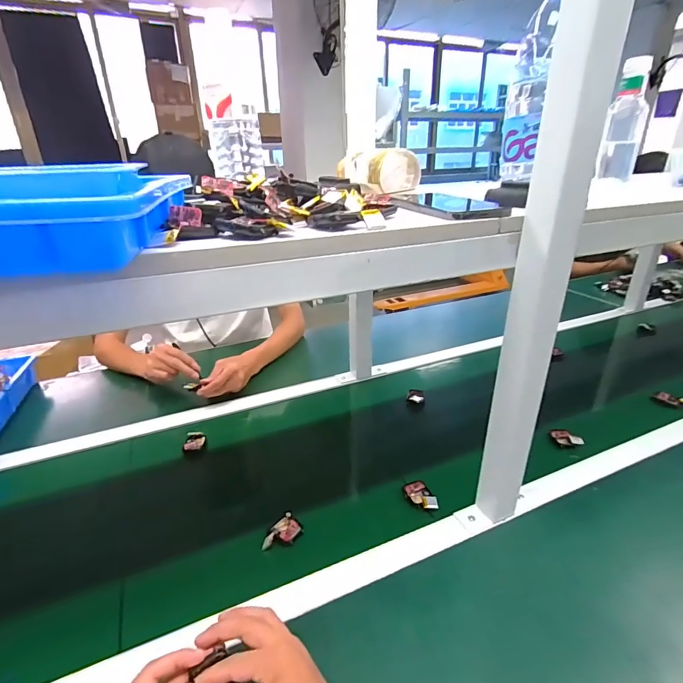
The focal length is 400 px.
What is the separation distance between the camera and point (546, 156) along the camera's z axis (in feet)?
1.255

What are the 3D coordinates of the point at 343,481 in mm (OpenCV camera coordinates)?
(7, 422, 1205)

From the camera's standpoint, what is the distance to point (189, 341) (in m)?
1.052

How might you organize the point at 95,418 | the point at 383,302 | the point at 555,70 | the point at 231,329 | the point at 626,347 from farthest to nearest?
1. the point at 383,302
2. the point at 626,347
3. the point at 231,329
4. the point at 95,418
5. the point at 555,70

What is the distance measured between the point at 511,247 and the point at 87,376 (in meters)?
0.971

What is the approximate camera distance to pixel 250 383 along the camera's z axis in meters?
0.926

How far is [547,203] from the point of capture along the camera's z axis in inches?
15.43

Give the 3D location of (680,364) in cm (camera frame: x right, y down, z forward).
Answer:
(98.4, 6.7, 116.2)

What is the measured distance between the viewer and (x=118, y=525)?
0.728 meters

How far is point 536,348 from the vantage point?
443 mm

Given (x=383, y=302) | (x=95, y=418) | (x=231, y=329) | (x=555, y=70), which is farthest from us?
(x=383, y=302)

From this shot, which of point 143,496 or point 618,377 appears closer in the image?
point 143,496

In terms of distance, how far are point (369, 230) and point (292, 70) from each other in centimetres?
251.8

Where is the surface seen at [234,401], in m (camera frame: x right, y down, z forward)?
(-0.226, 0.128, 0.849)

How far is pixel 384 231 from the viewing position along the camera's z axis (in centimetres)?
36.7

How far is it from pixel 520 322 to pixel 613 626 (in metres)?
0.405

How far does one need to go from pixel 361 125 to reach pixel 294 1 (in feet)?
6.627

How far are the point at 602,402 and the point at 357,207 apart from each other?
138.8cm

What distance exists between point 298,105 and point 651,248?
2.084 metres

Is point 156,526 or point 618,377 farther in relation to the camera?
point 618,377

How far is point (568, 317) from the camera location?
1.411m

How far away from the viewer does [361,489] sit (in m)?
1.040

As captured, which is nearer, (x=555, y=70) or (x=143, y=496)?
(x=555, y=70)
